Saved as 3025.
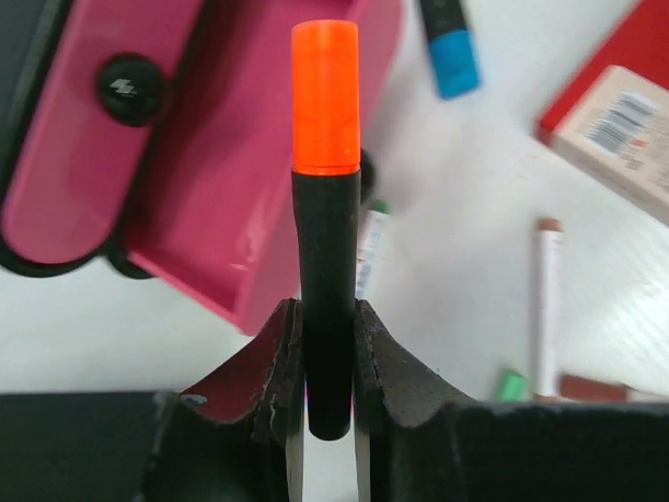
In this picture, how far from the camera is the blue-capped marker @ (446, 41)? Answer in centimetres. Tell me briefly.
The depth is 27.5 centimetres.
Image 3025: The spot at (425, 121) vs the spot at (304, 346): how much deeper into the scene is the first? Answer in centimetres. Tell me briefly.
It's 18.4 centimetres farther away.
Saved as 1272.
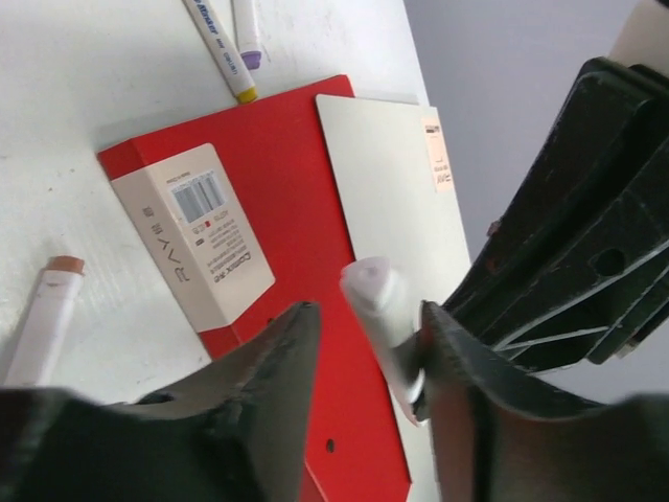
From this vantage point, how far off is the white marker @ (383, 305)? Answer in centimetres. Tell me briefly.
9.9 centimetres.
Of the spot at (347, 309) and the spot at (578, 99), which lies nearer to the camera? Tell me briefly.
The spot at (578, 99) is nearer the lens.
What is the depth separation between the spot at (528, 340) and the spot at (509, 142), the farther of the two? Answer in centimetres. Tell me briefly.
Roughly 40.5 centimetres farther from the camera.
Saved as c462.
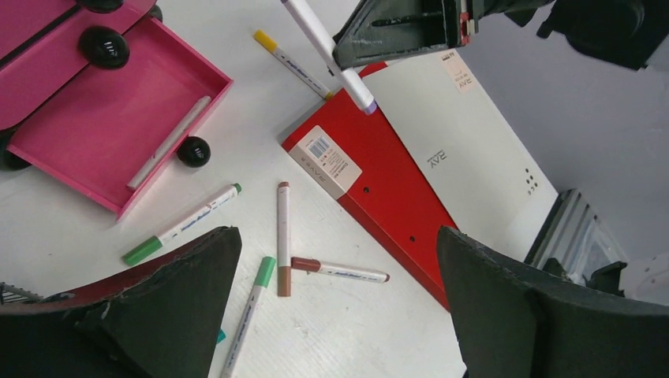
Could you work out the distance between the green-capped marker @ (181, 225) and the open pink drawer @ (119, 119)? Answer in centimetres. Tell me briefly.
Around 11.3 centimetres, point to point.
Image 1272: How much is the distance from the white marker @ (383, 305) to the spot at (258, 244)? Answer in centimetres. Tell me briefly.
roughly 15.7 centimetres
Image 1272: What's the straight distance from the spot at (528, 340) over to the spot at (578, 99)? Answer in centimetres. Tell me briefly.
Looks like 8.2 centimetres.
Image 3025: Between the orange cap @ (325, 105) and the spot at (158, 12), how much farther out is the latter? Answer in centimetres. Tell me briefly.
About 9.9 centimetres further away.
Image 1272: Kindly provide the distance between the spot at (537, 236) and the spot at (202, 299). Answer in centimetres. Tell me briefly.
15.0 centimetres
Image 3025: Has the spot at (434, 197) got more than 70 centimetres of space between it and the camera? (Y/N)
N.
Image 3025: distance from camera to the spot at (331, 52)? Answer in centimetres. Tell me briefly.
The spot at (331, 52) sits about 9.8 centimetres away.
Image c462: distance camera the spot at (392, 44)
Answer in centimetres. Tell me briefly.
Depth: 23.7 centimetres.
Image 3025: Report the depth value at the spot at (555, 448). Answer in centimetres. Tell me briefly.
The depth is 3.1 centimetres.
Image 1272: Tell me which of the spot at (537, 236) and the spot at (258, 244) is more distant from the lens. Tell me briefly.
The spot at (258, 244) is farther.
